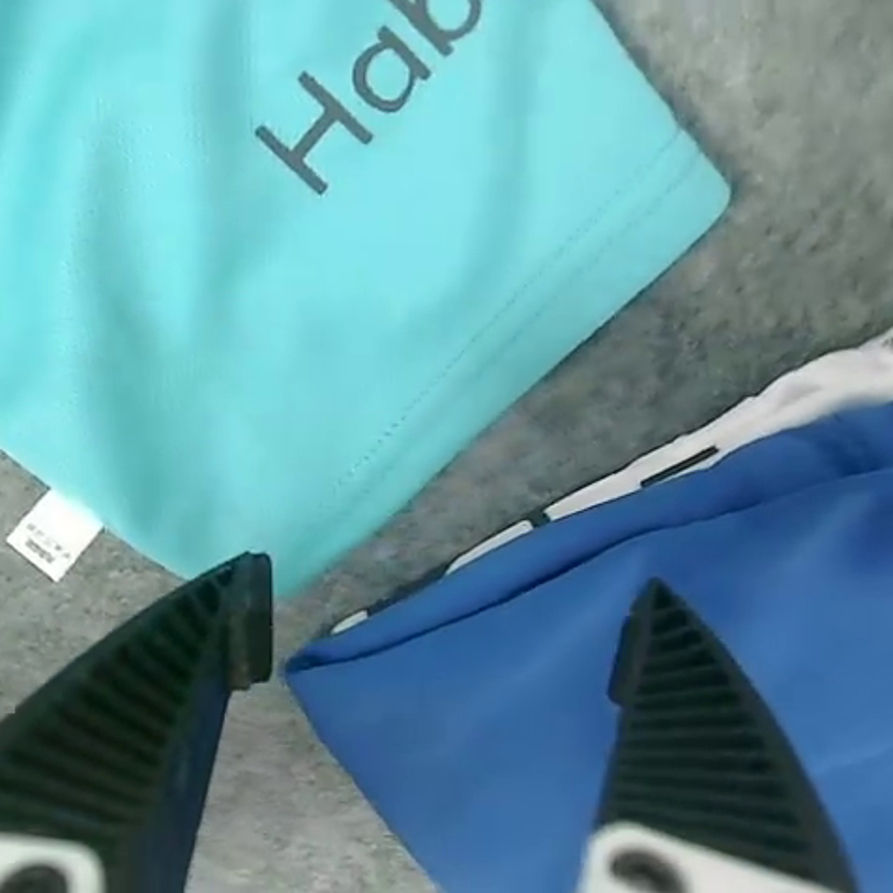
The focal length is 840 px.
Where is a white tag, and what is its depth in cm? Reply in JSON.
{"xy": [58, 528], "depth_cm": 21.1}
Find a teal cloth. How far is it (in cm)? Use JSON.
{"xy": [236, 345], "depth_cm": 19.6}
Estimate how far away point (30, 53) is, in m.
0.171
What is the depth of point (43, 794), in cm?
8.3
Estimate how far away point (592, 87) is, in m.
0.180
